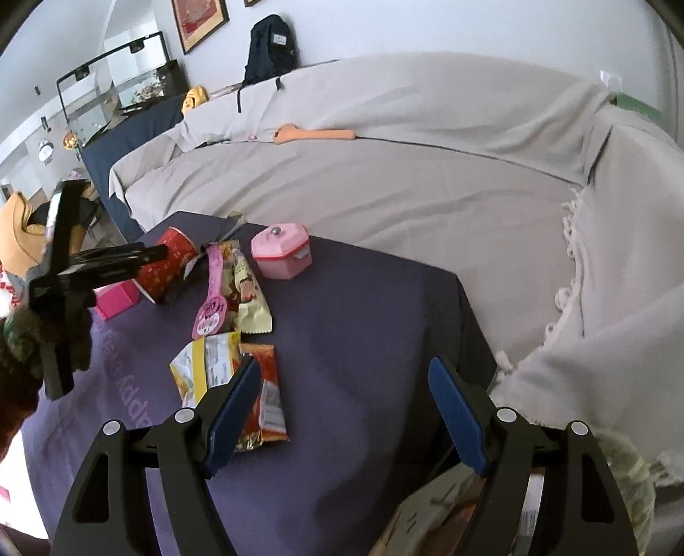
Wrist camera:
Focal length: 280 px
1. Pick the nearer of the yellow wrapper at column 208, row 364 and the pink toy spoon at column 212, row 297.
It's the yellow wrapper.
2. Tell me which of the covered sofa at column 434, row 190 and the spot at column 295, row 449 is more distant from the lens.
I'd go with the covered sofa at column 434, row 190.
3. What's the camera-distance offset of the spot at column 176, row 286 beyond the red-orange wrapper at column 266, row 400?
Roughly 0.140 m.
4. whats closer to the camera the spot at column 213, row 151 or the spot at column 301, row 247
Pretty sure it's the spot at column 301, row 247.
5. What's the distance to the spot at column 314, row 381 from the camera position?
It's about 0.193 m away.
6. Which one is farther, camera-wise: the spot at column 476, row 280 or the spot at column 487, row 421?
The farther one is the spot at column 476, row 280.
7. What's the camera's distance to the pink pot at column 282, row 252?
0.273 m or so.
